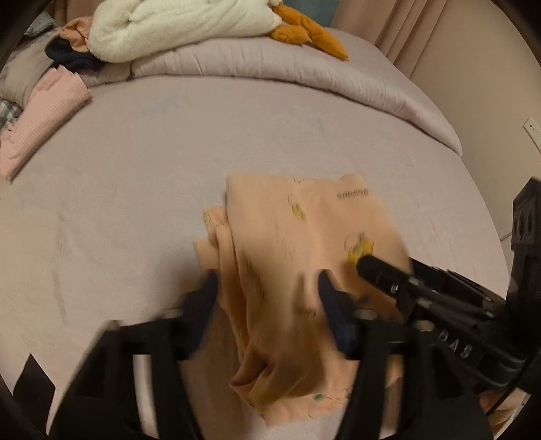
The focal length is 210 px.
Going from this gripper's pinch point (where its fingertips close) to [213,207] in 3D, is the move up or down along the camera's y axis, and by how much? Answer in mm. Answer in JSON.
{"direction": "up", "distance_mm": 50}

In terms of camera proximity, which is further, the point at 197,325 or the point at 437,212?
the point at 437,212

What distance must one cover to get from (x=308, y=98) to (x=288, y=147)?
7.27 inches

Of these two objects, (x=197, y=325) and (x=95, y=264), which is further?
(x=95, y=264)

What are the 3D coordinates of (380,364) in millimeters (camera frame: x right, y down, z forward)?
(35, 45, 48)

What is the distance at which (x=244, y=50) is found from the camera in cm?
32.8

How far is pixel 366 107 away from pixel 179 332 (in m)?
0.563

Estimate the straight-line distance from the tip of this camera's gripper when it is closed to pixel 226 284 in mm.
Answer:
54

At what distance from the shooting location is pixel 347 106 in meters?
0.398

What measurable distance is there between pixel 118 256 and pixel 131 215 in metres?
0.047

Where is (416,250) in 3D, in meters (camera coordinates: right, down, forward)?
(0.208, 0.039, 0.242)

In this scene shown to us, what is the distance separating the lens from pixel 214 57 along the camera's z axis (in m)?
0.325

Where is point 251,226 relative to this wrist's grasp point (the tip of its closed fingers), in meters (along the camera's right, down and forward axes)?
(-0.016, -0.032, 0.048)

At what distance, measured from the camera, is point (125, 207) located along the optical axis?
0.184m

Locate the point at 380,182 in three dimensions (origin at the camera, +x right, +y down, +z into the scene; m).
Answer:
(0.172, -0.063, 0.291)

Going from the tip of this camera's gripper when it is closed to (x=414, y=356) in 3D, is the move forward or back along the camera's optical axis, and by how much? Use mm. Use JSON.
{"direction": "back", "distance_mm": 80}

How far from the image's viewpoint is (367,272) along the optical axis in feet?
0.427

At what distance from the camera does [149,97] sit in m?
0.288

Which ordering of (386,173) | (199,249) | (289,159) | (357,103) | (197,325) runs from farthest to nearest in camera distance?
1. (357,103)
2. (386,173)
3. (289,159)
4. (199,249)
5. (197,325)

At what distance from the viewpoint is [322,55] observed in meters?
0.461

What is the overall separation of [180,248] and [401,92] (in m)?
0.622

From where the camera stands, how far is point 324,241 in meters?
0.191

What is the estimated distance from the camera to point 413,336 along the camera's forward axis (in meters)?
0.059

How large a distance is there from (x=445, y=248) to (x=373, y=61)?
81.8 centimetres

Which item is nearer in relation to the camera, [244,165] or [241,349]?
[241,349]

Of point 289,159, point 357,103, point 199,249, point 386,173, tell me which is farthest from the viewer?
point 357,103

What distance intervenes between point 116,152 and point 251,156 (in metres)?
0.190
